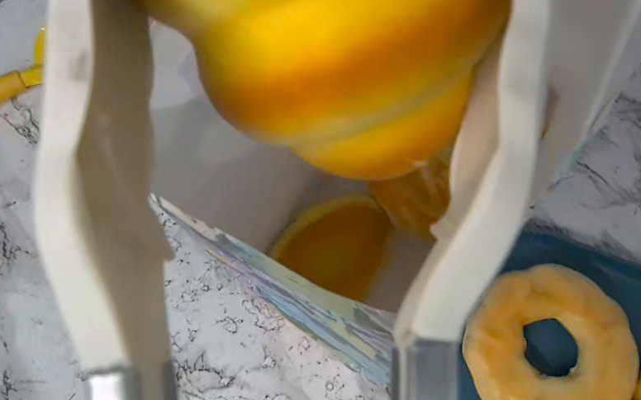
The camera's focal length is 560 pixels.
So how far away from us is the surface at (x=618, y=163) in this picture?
about 42.7 centimetres
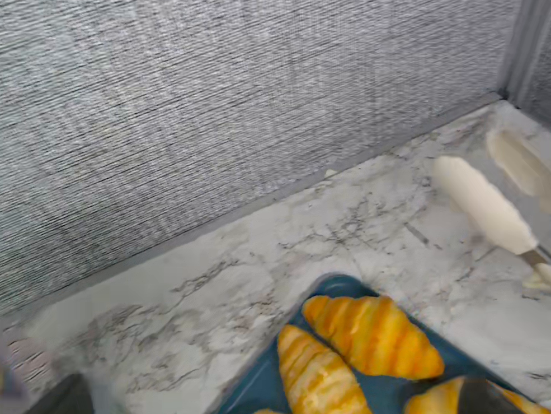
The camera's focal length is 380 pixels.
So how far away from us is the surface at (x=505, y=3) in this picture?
about 58.0 centimetres
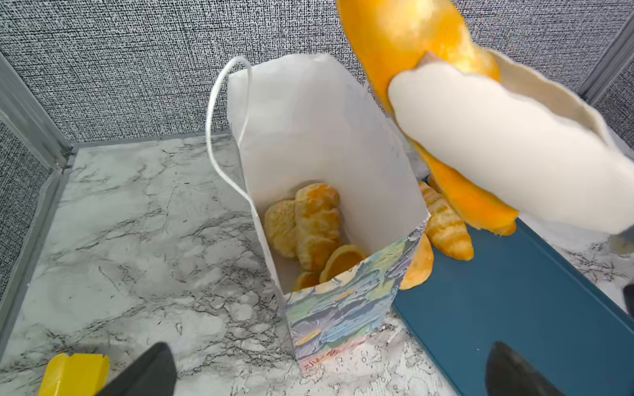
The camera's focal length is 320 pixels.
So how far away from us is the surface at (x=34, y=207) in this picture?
about 58.4 centimetres
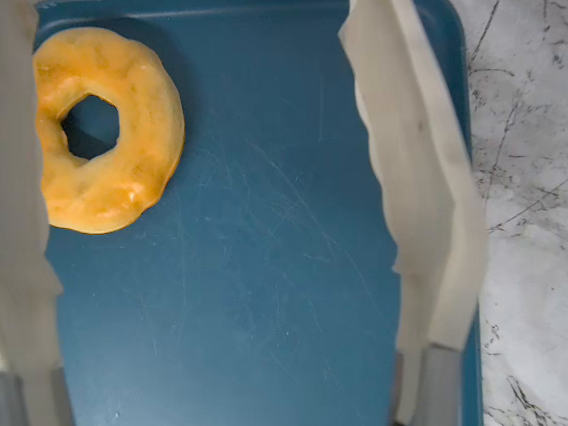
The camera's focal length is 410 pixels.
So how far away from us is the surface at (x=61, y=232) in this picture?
about 23.3 centimetres
